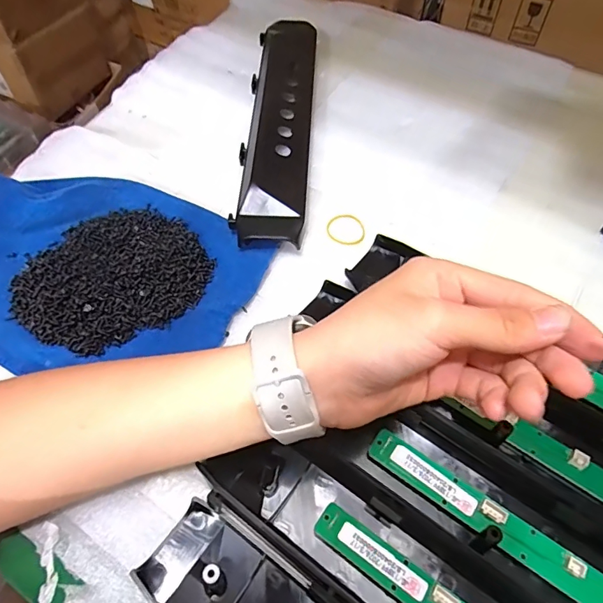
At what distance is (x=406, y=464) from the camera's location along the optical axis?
0.259 meters

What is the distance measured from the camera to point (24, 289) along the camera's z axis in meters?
0.321

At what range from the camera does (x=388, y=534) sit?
0.817ft

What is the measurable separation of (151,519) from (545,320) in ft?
0.751

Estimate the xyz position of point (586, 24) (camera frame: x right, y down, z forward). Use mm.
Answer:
(504, -491, 811)

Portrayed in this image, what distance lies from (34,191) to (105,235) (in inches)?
2.97

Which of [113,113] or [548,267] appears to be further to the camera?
[113,113]

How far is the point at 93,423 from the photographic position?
0.709 feet

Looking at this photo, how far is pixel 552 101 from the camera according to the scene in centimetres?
42.6

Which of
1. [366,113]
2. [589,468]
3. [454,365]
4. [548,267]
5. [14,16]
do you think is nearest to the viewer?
[454,365]

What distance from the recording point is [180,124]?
44.6cm

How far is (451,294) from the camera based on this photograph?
0.698 ft

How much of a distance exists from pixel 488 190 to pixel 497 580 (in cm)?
27.3

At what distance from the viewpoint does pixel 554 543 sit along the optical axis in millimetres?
237

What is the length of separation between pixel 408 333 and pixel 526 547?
0.467 ft

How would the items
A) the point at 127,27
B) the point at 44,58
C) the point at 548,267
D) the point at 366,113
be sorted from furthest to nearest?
1. the point at 127,27
2. the point at 44,58
3. the point at 366,113
4. the point at 548,267

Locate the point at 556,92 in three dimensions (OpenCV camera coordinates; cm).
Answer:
(24.1, -19.7, 43.2)

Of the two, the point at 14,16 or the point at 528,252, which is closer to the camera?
the point at 528,252

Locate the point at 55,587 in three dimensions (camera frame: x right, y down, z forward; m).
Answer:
(-0.134, 0.156, 0.250)

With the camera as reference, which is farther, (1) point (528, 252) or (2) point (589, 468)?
(1) point (528, 252)

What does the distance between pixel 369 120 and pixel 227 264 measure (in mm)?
196

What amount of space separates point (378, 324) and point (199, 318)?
0.161m

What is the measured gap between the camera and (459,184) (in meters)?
0.372
